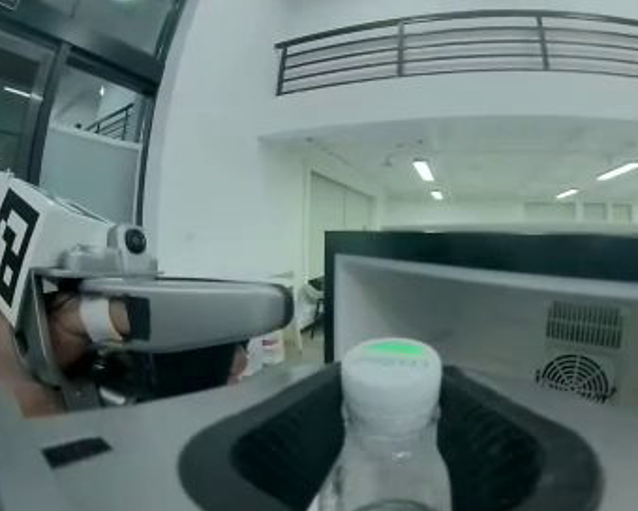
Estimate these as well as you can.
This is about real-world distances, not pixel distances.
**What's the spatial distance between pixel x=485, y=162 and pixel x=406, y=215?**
Just about 3.35 m.

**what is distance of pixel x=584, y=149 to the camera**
It's about 2.53 m away.

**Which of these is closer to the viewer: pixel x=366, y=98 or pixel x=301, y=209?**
Pixel x=366, y=98 is closer.

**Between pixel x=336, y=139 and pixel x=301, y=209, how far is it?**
It's about 1.17 m.

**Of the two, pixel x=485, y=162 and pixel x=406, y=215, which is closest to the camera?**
The closer one is pixel x=485, y=162.

